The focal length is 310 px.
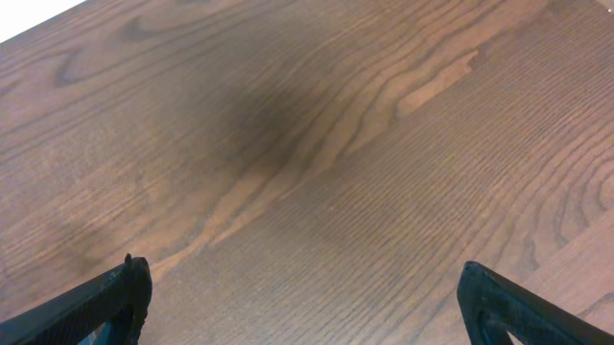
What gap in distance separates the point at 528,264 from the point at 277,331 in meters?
0.226

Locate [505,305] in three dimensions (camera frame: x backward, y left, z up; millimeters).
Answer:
(-74, -48, -32)

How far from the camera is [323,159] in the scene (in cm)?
30.7

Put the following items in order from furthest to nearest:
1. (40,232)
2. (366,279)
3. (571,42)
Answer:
(571,42) > (40,232) > (366,279)

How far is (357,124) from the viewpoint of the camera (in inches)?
12.52

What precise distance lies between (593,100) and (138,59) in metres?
0.490

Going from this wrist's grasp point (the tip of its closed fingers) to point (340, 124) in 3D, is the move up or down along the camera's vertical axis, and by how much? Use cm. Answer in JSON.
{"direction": "up", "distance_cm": 8.3}

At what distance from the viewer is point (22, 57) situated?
0.356 meters

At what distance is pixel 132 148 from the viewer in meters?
0.317

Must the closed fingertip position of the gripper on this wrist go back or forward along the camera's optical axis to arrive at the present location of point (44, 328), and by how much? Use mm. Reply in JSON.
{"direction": "back", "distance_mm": 37}

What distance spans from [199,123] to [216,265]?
146 mm

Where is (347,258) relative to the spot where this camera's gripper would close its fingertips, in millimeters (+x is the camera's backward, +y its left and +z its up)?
(-183, -39, -43)

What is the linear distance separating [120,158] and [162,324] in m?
0.166

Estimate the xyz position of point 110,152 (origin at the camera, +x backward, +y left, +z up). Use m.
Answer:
(-0.317, 0.198, 0.019)

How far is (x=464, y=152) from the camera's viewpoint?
305 millimetres

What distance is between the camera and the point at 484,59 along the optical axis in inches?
13.28

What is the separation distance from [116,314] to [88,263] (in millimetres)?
257

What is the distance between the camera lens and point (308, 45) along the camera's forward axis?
1.148 ft

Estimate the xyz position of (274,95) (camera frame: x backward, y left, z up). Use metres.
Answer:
(-0.331, 0.031, 0.081)

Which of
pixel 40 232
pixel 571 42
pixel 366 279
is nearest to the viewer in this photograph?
pixel 366 279

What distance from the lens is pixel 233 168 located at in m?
0.307

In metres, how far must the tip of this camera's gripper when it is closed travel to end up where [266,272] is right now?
0.193

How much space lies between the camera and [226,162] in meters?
0.309

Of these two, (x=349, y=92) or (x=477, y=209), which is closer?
(x=477, y=209)

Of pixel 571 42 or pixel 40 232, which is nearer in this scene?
pixel 40 232

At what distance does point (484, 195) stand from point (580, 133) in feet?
0.406

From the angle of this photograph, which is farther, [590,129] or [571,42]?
[571,42]
